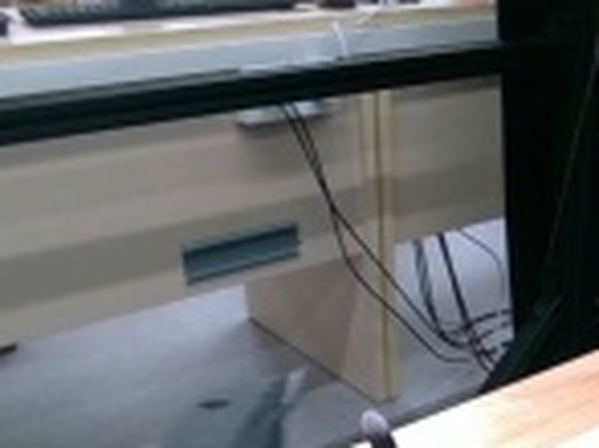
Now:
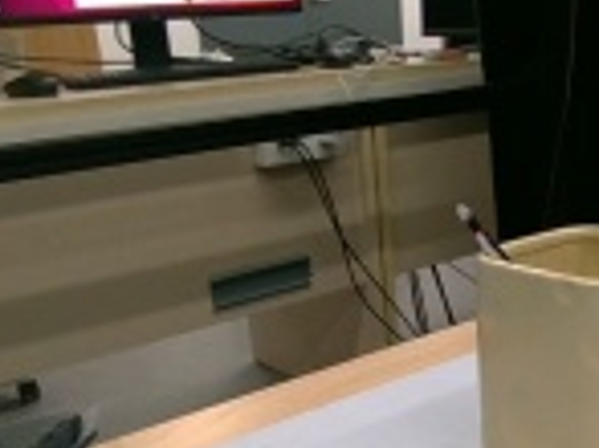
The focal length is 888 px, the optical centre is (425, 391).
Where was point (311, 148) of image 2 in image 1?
[299, 107]
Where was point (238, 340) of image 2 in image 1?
[230, 299]
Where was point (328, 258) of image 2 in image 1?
[317, 226]
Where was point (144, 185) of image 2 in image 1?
[105, 143]
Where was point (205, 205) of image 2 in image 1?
[177, 167]
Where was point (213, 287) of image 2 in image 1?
[186, 257]
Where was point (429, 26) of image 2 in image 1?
out of view
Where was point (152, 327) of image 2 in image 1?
[116, 301]
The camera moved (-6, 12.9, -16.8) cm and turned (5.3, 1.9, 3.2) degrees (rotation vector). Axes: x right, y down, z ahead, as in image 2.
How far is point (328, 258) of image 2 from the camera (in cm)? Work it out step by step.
Match in image 1: (317, 226)
Lens distortion: small
Without the rotation = (317, 226) rotated by (-5.3, -1.9, -3.2) degrees = (282, 316)
Disparity in y = 316 − 258 = 58 px
Pixels from centre = 316 − 391 = -75 px
Depth = (focal length × move down − pixels from centre × move ahead) ÷ disparity = (888 × 12.9 − (-75) × (-16.8)) ÷ 58 = (11455.2 − 1260) ÷ 58 = 10195.2 ÷ 58 = 175.8 cm
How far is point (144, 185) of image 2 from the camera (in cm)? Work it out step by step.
Match in image 1: (105, 143)
Lens distortion: small
Without the rotation = (105, 143) rotated by (-5.3, -1.9, -3.2) degrees = (67, 246)
Disparity in x = 67 − 144 = -77 px
Pixels from centre = 67 − 425 = -358 px
Depth = (focal length × move right − pixels from centre × move ahead) ÷ disparity = (888 × (-6) − (-358) × (-16.8)) ÷ (-77) = (-5328 − 6014.4) ÷ (-77) = -11342.4 ÷ (-77) = 147.3 cm
